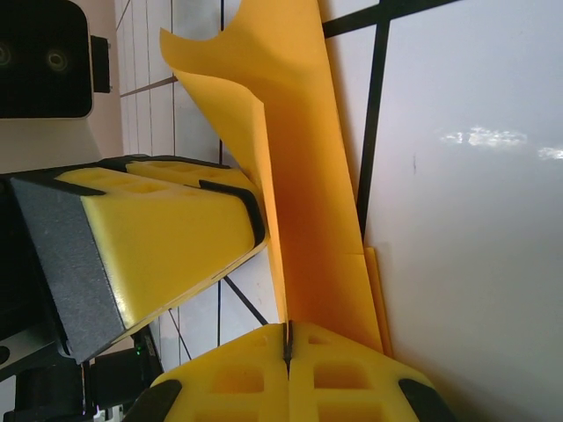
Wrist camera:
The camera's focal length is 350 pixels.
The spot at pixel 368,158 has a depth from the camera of 0.08 m.
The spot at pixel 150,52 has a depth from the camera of 0.31 m.
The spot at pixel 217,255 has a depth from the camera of 0.09 m.
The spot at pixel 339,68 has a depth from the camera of 0.08 m.
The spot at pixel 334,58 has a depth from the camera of 0.09 m.
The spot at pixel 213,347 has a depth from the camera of 0.20 m.
